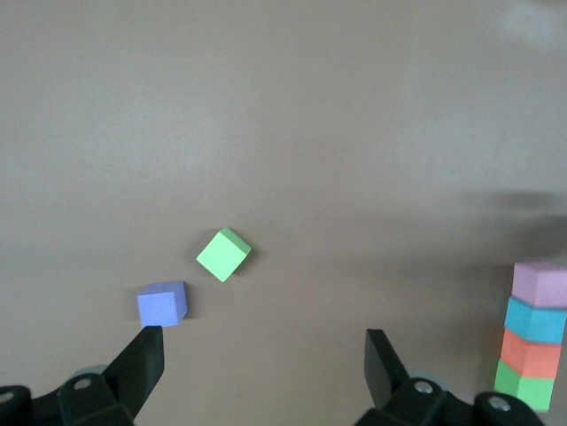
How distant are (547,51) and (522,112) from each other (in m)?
0.105

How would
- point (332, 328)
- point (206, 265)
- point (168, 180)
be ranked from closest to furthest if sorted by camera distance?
point (206, 265) < point (168, 180) < point (332, 328)

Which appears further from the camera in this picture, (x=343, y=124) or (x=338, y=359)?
(x=338, y=359)

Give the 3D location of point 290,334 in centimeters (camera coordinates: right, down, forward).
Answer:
(0.7, 22.0, 64.3)

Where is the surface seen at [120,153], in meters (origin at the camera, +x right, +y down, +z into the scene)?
(-0.289, -0.111, 0.595)

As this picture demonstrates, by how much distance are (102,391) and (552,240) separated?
756 millimetres

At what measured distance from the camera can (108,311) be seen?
2.076ft

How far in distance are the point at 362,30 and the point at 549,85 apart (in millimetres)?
339

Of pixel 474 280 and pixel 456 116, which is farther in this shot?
pixel 474 280

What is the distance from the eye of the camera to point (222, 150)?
0.597 metres

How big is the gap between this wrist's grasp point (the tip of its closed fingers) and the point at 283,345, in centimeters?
51.5

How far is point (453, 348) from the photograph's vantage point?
0.653 meters

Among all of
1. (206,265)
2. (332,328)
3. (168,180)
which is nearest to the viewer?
(206,265)

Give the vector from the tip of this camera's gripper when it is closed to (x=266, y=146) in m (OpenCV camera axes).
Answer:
(-0.024, -0.183, 0.433)

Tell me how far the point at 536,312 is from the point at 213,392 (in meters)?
0.596

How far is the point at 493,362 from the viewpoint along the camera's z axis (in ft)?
2.161

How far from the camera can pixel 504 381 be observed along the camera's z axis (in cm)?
63.8

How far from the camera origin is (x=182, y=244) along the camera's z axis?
618 mm

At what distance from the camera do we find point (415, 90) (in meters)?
0.588

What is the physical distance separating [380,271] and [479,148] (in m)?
0.279

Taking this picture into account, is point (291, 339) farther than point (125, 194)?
Yes

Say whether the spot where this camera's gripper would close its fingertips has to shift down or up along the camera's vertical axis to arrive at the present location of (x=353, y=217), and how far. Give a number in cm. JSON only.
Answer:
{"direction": "up", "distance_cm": 6.0}

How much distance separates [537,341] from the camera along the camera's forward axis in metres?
0.584

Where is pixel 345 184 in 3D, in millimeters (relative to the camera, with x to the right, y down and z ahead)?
(105, -58, 608)

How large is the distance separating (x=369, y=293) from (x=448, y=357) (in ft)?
0.671

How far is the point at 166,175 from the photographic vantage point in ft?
1.971

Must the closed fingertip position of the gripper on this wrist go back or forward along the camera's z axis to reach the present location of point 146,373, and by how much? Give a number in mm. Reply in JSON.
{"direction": "back", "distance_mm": 29}
